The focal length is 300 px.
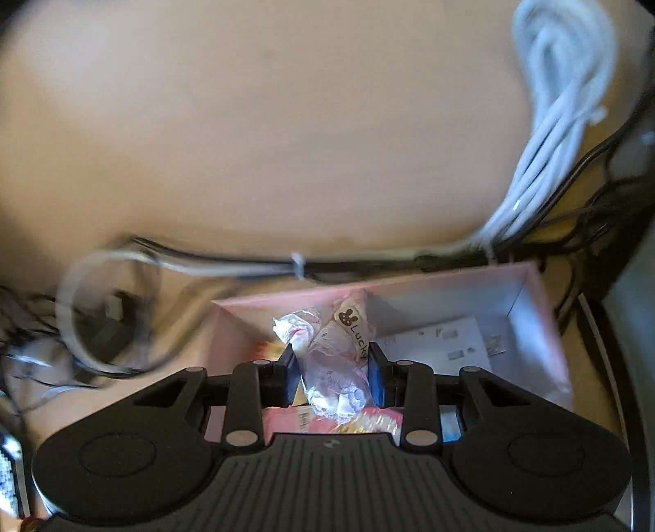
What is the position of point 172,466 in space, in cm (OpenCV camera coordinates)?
(-3.0, 3.5, 4.3)

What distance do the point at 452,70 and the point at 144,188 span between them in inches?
8.20

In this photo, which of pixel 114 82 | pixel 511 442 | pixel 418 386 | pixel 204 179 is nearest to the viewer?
pixel 511 442

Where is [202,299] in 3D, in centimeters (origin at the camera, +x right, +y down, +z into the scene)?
(-12.4, 2.0, 27.0)

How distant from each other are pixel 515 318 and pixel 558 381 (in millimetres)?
65

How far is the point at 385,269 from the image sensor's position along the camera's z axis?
9.14 inches

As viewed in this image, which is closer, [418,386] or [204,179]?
[418,386]

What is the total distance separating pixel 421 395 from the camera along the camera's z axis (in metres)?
0.075

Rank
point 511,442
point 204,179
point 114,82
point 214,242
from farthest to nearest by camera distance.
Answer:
point 214,242 > point 204,179 > point 114,82 > point 511,442

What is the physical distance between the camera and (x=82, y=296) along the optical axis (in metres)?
0.263

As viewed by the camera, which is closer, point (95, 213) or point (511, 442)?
point (511, 442)

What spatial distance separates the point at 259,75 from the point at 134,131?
0.284ft

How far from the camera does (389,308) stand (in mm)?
177

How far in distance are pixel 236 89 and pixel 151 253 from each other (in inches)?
5.83

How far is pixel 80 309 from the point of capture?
267mm

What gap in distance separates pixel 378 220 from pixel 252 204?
0.090 meters

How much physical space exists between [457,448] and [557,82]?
0.516 ft

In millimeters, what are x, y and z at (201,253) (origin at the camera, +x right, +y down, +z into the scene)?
(-106, -20, 228)

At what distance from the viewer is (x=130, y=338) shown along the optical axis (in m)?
0.258

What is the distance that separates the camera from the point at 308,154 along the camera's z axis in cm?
17.2

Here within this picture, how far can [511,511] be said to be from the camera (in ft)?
0.110

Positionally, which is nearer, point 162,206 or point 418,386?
point 418,386

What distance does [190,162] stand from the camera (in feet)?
0.550
